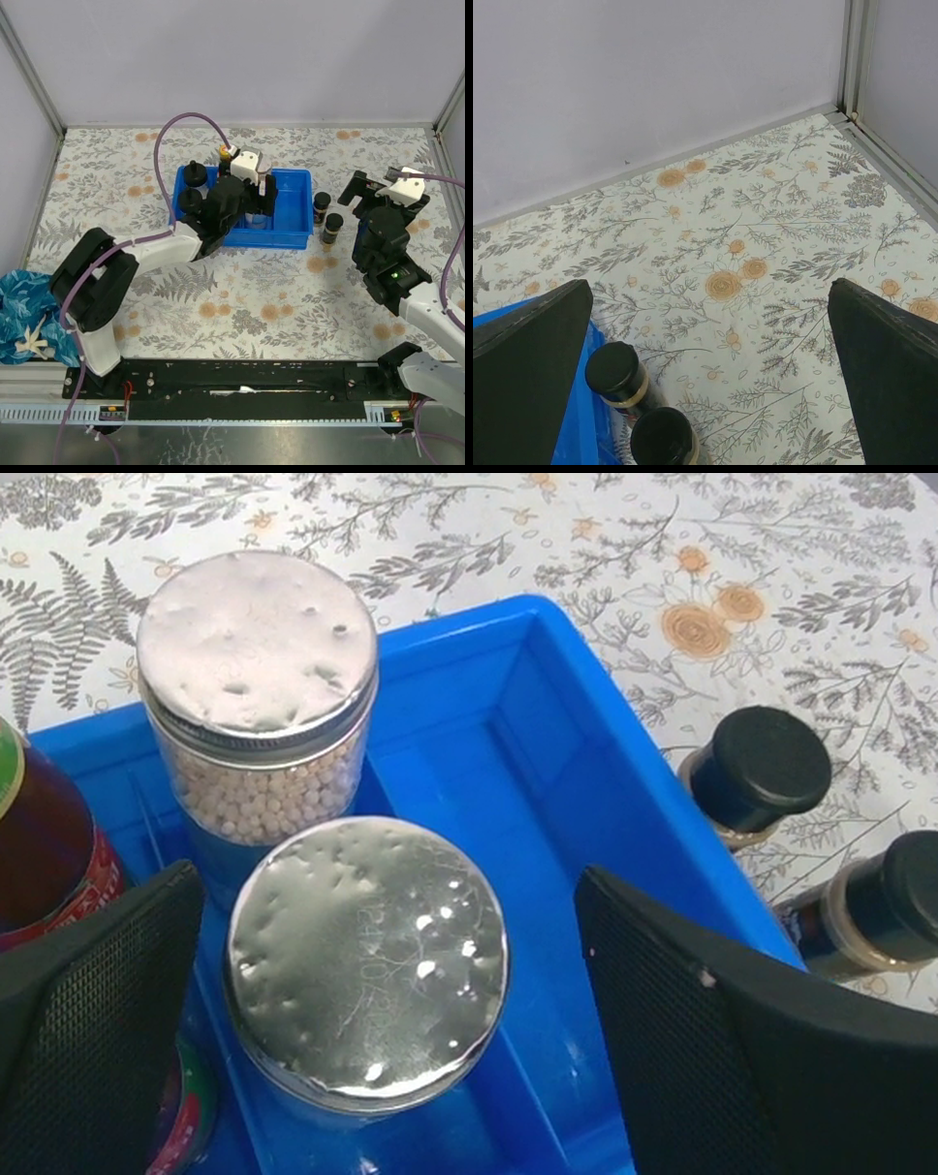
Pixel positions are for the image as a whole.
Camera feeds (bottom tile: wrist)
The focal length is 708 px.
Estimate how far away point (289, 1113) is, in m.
0.260
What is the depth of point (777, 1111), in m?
0.072
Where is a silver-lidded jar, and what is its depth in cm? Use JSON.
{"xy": [367, 969], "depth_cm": 13.5}
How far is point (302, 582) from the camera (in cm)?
17.6
